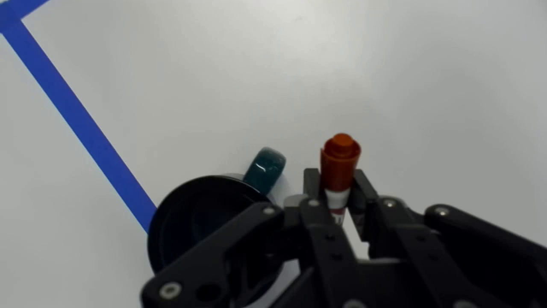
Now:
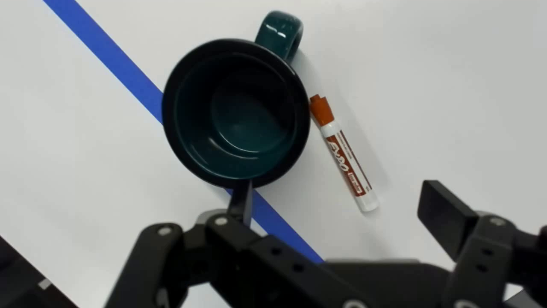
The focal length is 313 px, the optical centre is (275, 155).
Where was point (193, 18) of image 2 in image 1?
[187, 132]
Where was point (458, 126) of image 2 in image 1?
hidden
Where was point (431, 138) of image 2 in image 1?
hidden
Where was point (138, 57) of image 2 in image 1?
[128, 158]
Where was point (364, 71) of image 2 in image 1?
hidden
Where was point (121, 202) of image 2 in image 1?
[80, 296]
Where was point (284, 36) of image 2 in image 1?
[268, 177]
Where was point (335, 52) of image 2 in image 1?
hidden
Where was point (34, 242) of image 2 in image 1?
out of view
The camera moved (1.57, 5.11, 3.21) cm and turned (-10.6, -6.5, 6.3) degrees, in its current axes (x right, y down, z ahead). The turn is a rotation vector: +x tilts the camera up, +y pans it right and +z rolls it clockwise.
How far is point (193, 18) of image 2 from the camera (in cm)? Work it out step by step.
In image 1: (187, 132)
Lens distortion: small
Without the rotation = (187, 132) rotated by (10.6, 6.5, -6.3) degrees = (217, 82)
Disparity in y = 82 − 18 = 64 px
Pixels from centre = 82 − 155 = -73 px
Depth = (focal length × move down − pixels from centre × move ahead) ÷ disparity = (313 × 5.11 − (-73) × 3.21) ÷ 64 = (1599.43 − (-234.33)) ÷ 64 = 1833.76 ÷ 64 = 28.7 cm
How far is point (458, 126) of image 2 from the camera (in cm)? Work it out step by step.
In image 1: hidden, so can't triangulate
Depth by eye ≈ 28.4 cm
